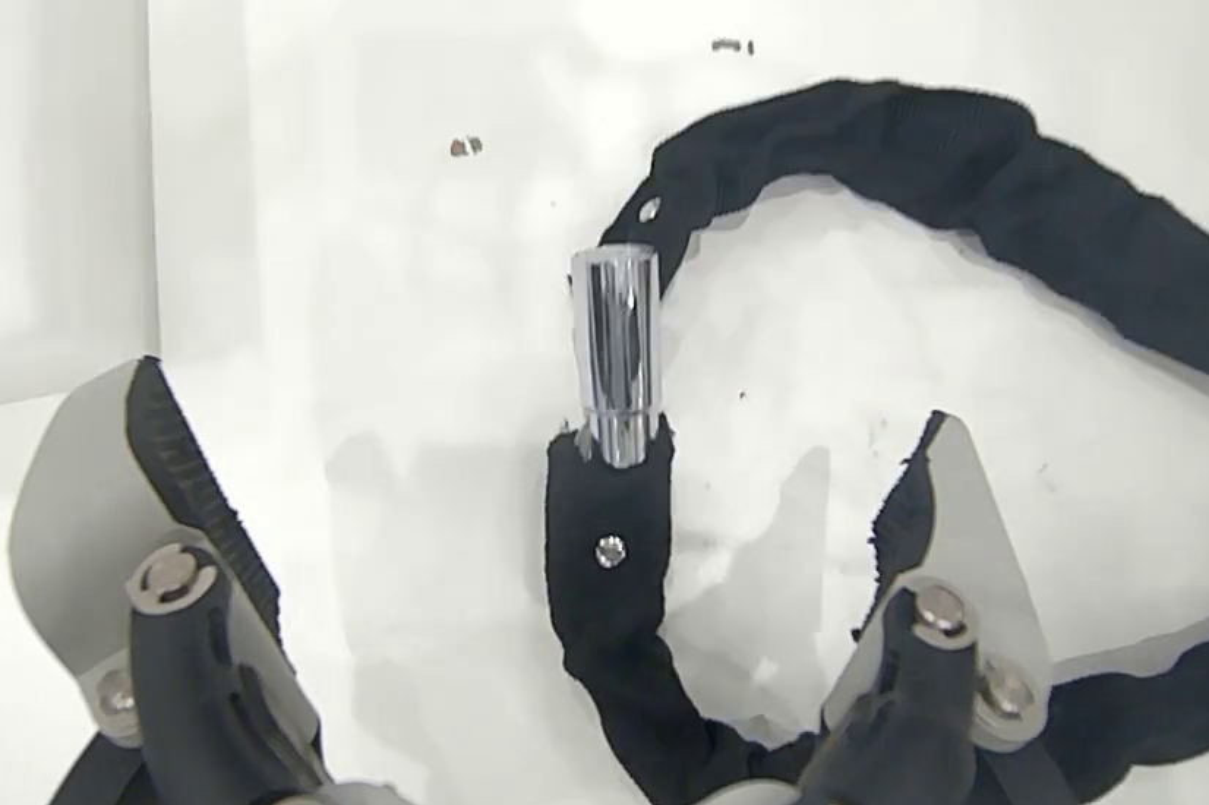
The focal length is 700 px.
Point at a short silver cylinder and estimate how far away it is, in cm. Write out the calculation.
Pixel: (615, 335)
Opposite edges: (614, 243), (616, 467)
Size in pixels = sqrt((616 - 614)**2 + (467 - 243)**2) = 224 px
Physical size ~ 4.8 cm
Depth = focal length * physical size / size in pixels = 700 * 4.8 / 224 = 15.0 cm
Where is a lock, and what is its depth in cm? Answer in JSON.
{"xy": [1139, 264], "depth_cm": 15.8}
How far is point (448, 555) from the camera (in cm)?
18.1
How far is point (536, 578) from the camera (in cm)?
17.7
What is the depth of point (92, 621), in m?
0.080
